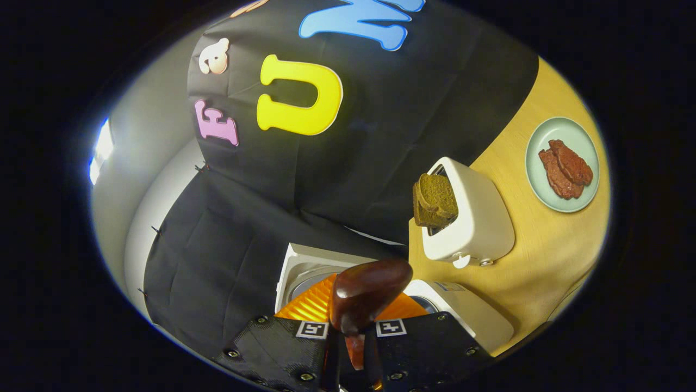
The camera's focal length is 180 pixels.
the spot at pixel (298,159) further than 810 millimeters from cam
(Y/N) N
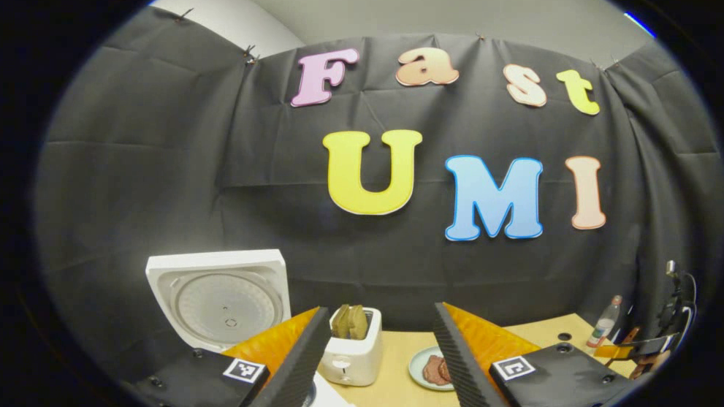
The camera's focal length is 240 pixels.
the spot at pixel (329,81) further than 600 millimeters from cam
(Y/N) Y
